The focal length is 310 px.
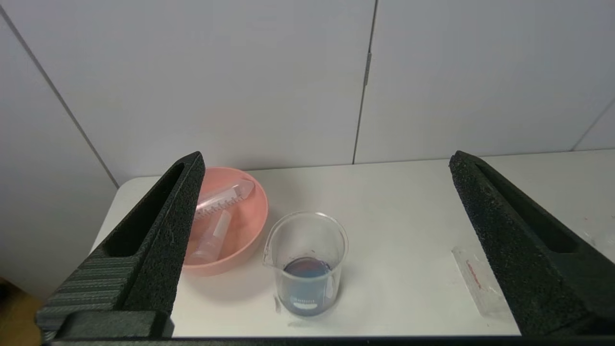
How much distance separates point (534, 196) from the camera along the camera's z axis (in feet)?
1.590

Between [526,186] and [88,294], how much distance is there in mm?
595

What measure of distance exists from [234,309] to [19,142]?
38.2 cm

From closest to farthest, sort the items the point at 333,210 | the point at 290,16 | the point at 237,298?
the point at 290,16, the point at 237,298, the point at 333,210

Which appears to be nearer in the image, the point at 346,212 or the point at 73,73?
the point at 73,73

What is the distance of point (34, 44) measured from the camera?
34.0 cm

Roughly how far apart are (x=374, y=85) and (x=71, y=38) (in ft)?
1.195

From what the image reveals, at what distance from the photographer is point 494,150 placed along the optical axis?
1.762 feet

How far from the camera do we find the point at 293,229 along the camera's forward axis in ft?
1.148

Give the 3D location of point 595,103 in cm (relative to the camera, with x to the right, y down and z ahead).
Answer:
(45.0, -10.5, 47.5)

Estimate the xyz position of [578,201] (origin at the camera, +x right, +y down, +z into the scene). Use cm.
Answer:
(42.5, 4.8, 47.6)

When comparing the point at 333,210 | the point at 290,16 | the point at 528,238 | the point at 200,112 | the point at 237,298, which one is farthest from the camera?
the point at 333,210

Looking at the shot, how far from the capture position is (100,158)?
47.3cm

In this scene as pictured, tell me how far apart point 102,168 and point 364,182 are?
0.418 m

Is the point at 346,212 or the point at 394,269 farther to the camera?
the point at 346,212

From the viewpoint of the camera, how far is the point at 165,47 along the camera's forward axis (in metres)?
0.359

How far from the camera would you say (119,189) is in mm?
500

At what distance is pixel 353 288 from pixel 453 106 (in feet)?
0.986

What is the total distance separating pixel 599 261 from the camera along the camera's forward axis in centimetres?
6.9

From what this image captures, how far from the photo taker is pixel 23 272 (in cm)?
69.9

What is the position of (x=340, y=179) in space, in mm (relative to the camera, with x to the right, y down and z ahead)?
(61, 15, 517)

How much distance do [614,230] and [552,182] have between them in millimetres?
99

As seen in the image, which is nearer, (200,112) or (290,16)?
(290,16)
